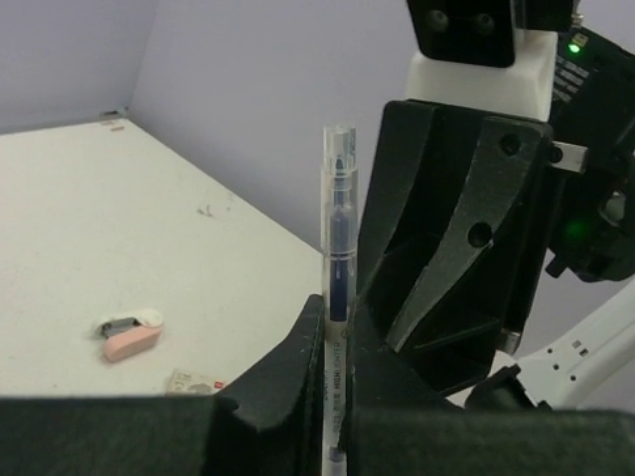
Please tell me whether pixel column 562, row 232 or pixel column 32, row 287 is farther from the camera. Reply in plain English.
Of the pair pixel column 562, row 232 and pixel column 32, row 287, the one farther out is pixel column 32, row 287.
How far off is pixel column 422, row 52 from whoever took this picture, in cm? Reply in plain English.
In this image, the depth of pixel column 422, row 52 is roughly 20.0 centimeters.
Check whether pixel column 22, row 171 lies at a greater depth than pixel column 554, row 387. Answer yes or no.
yes
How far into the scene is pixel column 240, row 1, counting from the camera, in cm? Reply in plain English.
From the viewpoint of this photo, pixel column 240, row 1 is 82.6 centimeters away.
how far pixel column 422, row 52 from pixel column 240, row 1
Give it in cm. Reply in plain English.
Pixel column 422, row 52 and pixel column 240, row 1 sit about 71.4 centimeters from each other.
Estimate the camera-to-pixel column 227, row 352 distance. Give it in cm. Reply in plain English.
Pixel column 227, row 352 is at a depth of 58.3 centimeters.
